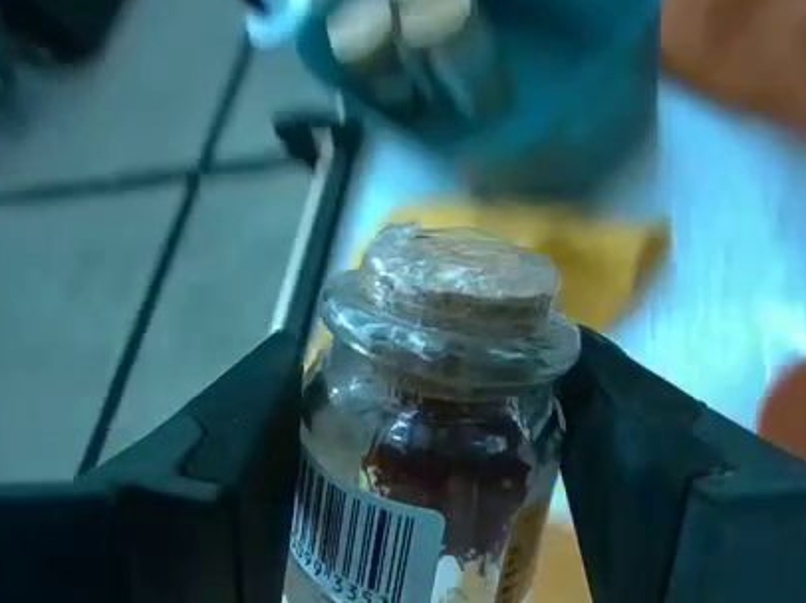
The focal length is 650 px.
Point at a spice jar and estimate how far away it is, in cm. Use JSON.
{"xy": [445, 30], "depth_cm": 48.8}
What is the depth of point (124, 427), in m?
1.859
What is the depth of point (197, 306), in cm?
196.2
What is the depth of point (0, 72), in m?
3.426
